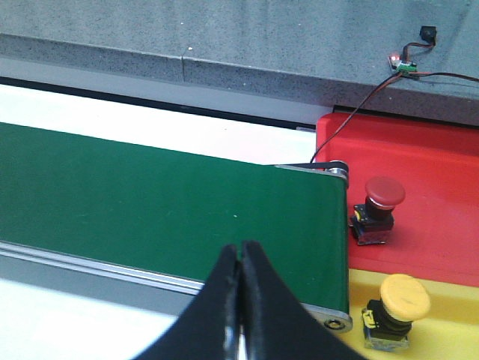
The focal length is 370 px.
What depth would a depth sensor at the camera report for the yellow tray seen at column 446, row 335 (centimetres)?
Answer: Roughly 34.5 centimetres.
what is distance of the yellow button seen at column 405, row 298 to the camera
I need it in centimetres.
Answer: Roughly 28.8 centimetres.
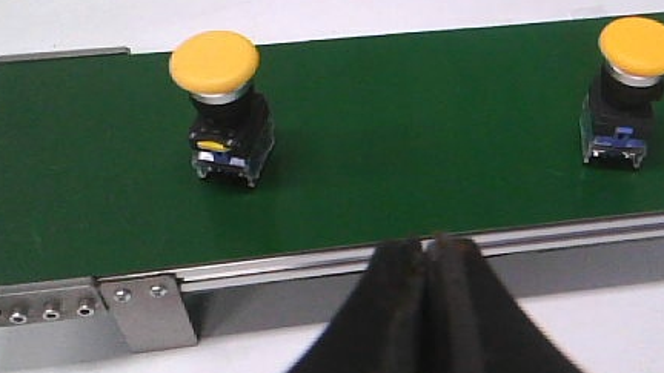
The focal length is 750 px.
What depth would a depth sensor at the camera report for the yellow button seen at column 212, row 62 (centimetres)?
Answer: Roughly 33.1 centimetres.
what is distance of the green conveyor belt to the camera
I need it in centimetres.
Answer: Roughly 40.4 centimetres.
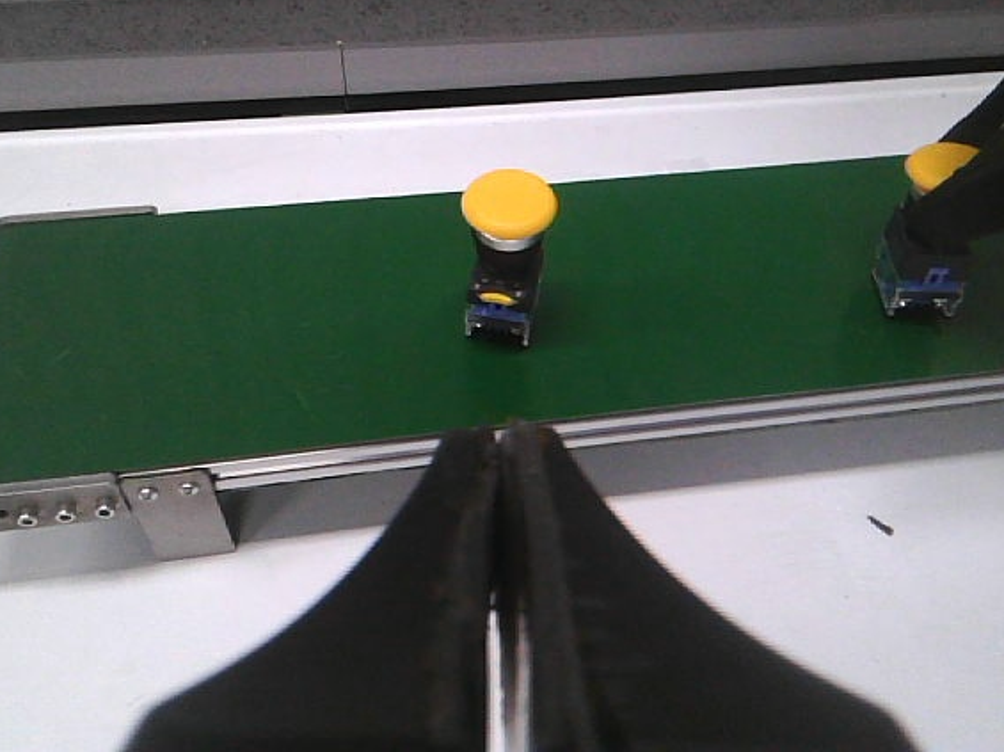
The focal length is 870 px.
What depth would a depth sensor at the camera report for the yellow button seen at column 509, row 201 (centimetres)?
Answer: Roughly 33.5 centimetres.
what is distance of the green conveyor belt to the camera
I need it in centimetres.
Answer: Roughly 38.5 centimetres.
